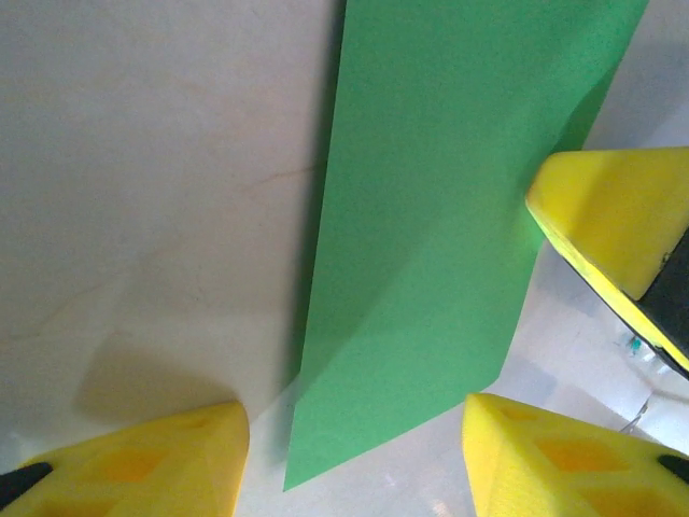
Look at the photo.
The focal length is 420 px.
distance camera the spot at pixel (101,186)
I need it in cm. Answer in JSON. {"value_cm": 5.6}
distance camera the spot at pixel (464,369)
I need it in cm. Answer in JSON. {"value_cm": 15.2}
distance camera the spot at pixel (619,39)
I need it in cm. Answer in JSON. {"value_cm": 11.7}
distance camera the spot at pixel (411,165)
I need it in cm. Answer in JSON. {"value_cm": 8.9}
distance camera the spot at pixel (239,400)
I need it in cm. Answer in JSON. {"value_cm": 9.0}
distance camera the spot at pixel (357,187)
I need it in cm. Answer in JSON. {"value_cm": 8.3}
